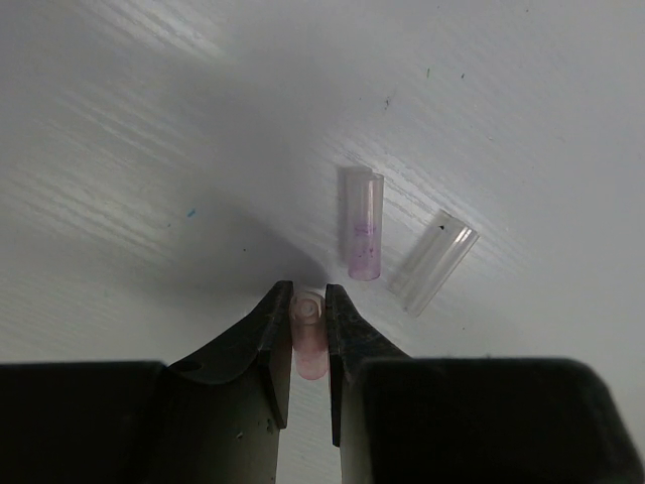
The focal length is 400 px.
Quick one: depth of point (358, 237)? 14.5 centimeters
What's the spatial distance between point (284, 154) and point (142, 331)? 8.3 centimeters
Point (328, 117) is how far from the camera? 13.2 centimeters
